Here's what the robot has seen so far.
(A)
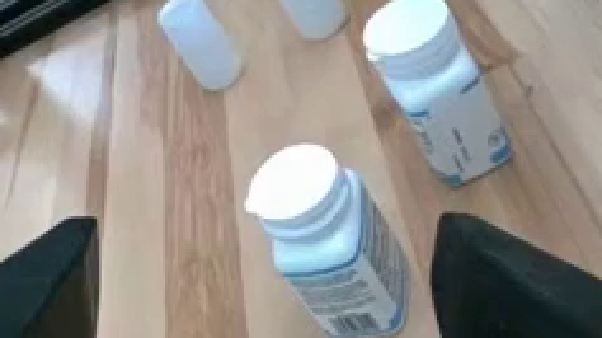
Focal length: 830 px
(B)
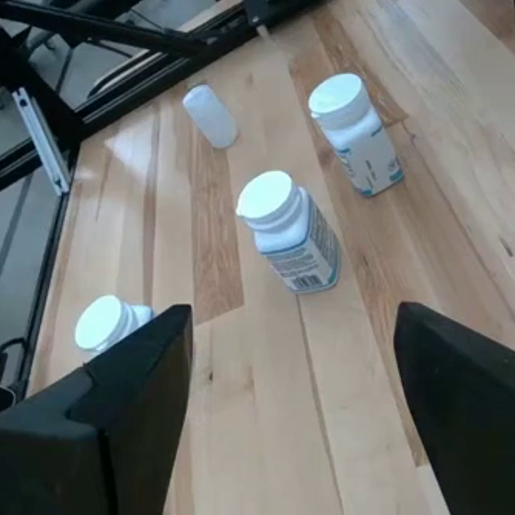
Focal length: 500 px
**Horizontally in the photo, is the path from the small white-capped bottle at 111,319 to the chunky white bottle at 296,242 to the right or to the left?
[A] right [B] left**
A

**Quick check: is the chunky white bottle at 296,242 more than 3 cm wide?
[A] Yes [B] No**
A

